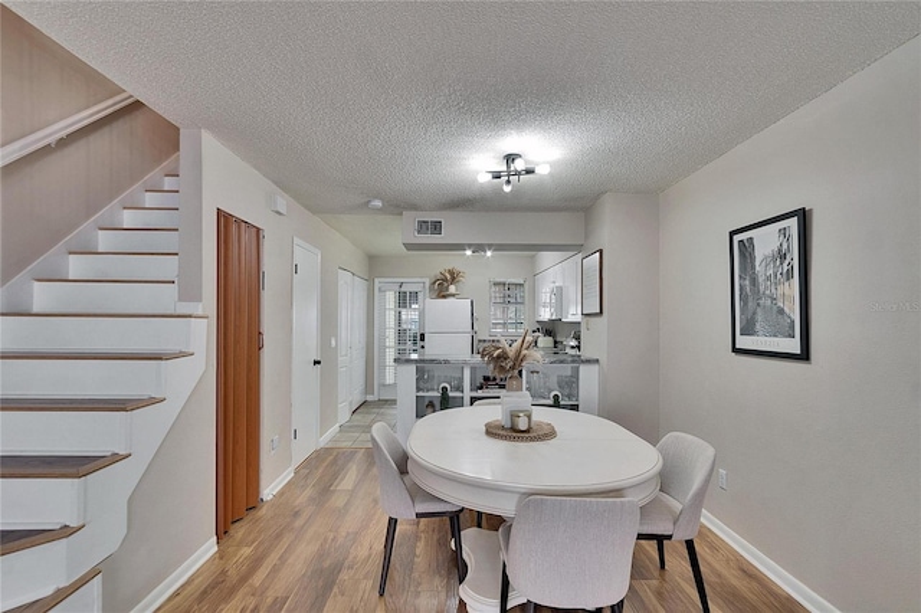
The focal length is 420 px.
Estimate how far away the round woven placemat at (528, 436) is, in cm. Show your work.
Opposite edges: (484, 431), (556, 432)
True size ~ 37.5 cm
Size in the image = sqrt((556 - 484)**2 + (432 - 431)**2) = 72 px
Depth = focal length * true size / size in the image = 420 * 37.5 / 72 = 218.8 cm
